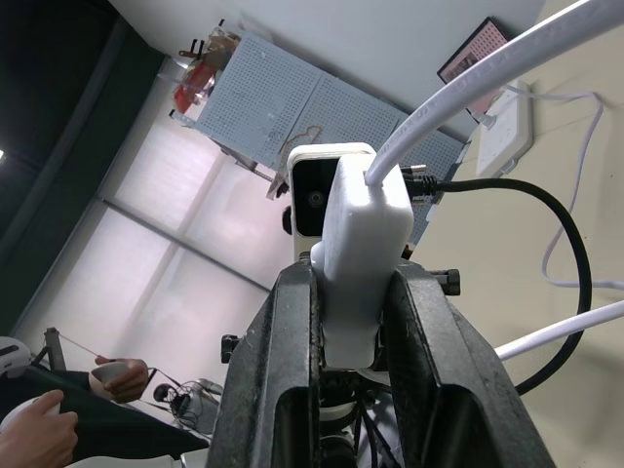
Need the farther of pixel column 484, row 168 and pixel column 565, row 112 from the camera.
pixel column 484, row 168
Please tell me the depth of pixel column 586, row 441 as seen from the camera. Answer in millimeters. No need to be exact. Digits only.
231
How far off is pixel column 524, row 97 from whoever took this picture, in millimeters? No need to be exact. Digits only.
561
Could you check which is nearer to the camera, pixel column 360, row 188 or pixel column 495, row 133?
pixel column 360, row 188
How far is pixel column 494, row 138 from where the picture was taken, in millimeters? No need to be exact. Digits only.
585
